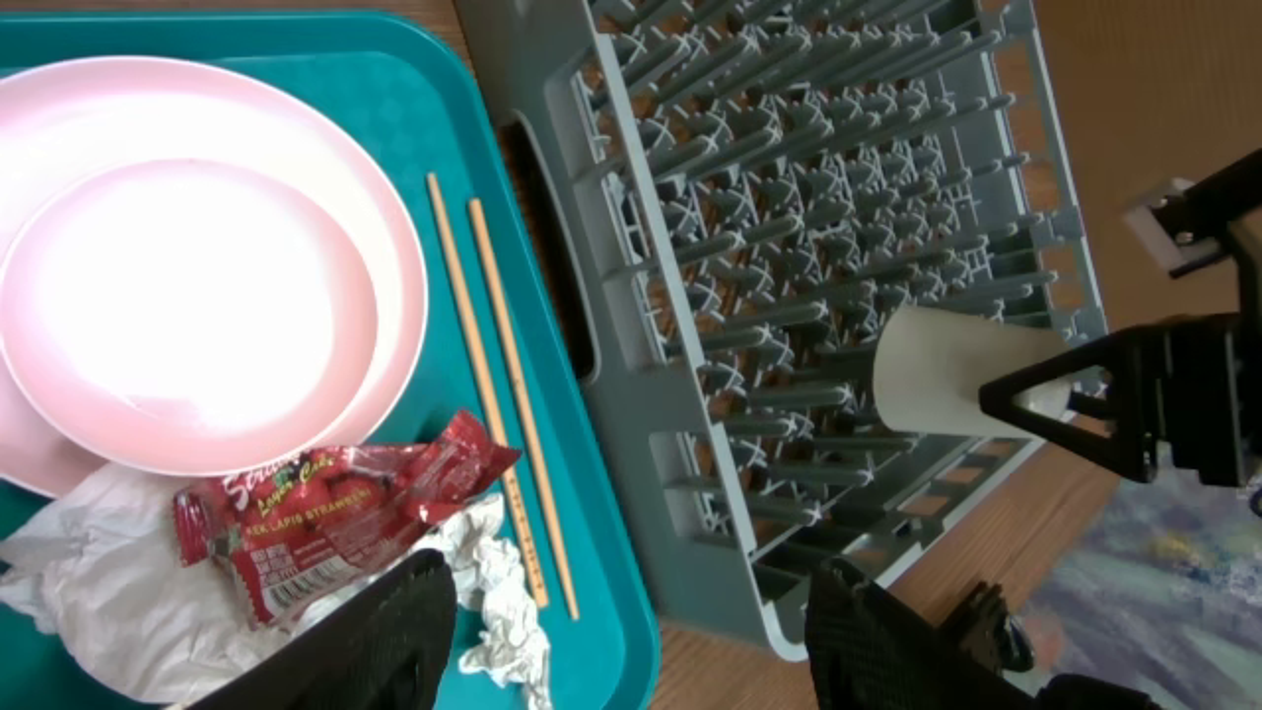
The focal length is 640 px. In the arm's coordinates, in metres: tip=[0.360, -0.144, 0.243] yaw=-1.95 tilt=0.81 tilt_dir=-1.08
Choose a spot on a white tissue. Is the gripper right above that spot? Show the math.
White tissue: at (146, 620)
Spot straight below the gripper: (342, 488)
Gap right in the image ≈ -0.064 m
Gap up in the image ≈ -0.043 m
Image right, in the arm's axes = (cos(yaw), sin(yaw)) = (cos(-1.95), sin(-1.95)) = (-0.370, -0.929)
Image up, in the arm's axes = (-sin(yaw), cos(yaw)) = (0.929, -0.370)
Move = gap right × image right + gap up × image up = -0.064 × (-0.370, -0.929) + (-0.043) × (0.929, -0.370) = (-0.016, 0.075) m
New position = tip + move = (0.360, -0.144) + (-0.016, 0.075) = (0.344, -0.069) m
Distance to move = √((-0.016)² + 0.075²) = 0.077 m
Lined up (within 0.02 m)? 0.077 ≥ 0.02, so no
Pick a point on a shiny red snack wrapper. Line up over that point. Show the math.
Shiny red snack wrapper: at (304, 523)
Spot straight below the gripper: (342, 488)
Gap right in the image ≈ -0.015 m
Gap up in the image ≈ -0.014 m
Image right, in the arm's axes = (cos(yaw), sin(yaw)) = (cos(-1.95), sin(-1.95)) = (-0.370, -0.929)
Image up, in the arm's axes = (-sin(yaw), cos(yaw)) = (0.929, -0.370)
Move = gap right × image right + gap up × image up = -0.015 × (-0.370, -0.929) + (-0.014) × (0.929, -0.370) = (-0.007, 0.019) m
New position = tip + move = (0.360, -0.144) + (-0.007, 0.019) = (0.353, -0.125) m
Distance to move = √((-0.007)² + 0.019²) = 0.02025 m
Lined up before moving (within 0.02 m)? 0.02025 ≥ 0.02, so no
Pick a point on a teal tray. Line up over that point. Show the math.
Teal tray: at (357, 62)
Spot straight below the gripper: (342, 488)
Gap right in the image ≈ -0.002 m
Gap up in the image ≈ 0.211 m
Image right, in the arm's axes = (cos(yaw), sin(yaw)) = (cos(-1.95), sin(-1.95)) = (-0.370, -0.929)
Image up, in the arm's axes = (-sin(yaw), cos(yaw)) = (0.929, -0.370)
Move = gap right × image right + gap up × image up = -0.002 × (-0.370, -0.929) + 0.211 × (0.929, -0.370) = (0.197, -0.076) m
New position = tip + move = (0.360, -0.144) + (0.197, -0.076) = (0.557, -0.220) m
Distance to move = √(0.197² + (-0.076)²) = 0.211 m
Lined up before moving (within 0.02 m)? 0.211 ≥ 0.02, so no
